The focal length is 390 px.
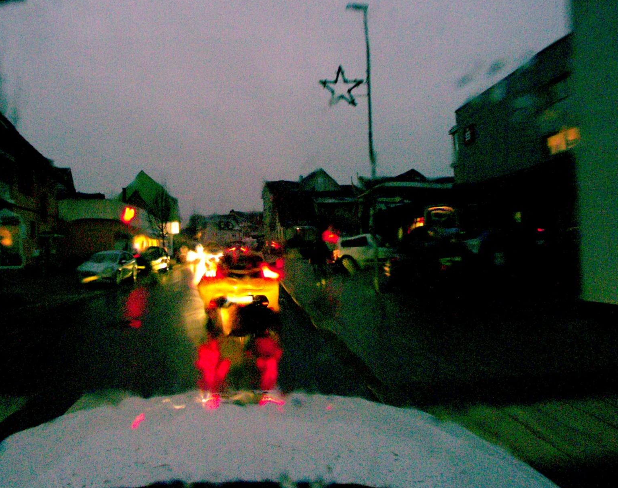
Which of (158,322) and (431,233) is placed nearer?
(158,322)

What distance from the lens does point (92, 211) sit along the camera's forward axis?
24958mm

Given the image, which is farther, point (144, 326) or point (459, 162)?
point (459, 162)

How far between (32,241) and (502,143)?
99.0ft

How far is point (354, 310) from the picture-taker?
873 centimetres

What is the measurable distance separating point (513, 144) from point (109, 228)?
27.2 m

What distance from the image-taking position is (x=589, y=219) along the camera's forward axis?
23.1 feet

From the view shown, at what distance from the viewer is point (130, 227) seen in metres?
30.2

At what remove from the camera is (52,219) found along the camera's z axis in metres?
23.7

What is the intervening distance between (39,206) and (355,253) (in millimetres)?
18765

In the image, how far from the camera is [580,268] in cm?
714

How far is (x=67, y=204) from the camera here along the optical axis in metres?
24.4

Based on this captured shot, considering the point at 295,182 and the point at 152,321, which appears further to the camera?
the point at 295,182

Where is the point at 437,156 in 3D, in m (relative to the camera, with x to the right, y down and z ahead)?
(3.38, -2.39, 11.71)

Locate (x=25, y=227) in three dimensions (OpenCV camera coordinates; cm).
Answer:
(-1566, -91, 1897)

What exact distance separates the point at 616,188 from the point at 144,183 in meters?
60.3

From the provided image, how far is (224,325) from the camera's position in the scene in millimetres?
7413

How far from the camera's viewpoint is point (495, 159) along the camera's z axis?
29.4 m

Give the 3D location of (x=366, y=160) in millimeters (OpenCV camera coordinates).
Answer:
(1543, -2381, 11897)

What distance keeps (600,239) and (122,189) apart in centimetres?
5030

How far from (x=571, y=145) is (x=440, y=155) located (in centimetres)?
459

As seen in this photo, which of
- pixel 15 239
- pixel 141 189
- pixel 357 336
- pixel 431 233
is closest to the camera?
pixel 357 336

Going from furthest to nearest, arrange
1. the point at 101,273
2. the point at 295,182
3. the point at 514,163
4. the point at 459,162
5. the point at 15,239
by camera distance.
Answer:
the point at 295,182 > the point at 459,162 > the point at 514,163 > the point at 15,239 > the point at 101,273
